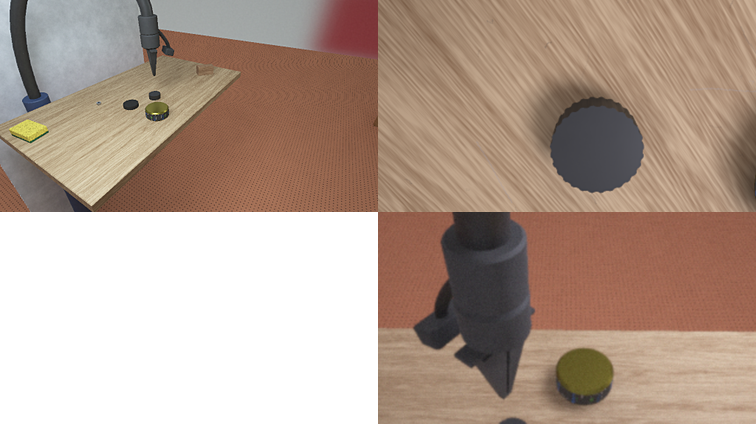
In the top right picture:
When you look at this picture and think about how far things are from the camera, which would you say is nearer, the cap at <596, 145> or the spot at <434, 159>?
cap at <596, 145>

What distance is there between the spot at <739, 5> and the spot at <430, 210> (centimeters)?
21.0

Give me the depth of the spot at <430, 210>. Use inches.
8.1

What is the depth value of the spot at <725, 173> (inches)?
7.4

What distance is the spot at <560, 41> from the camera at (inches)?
6.9

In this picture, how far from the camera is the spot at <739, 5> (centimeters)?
16.4

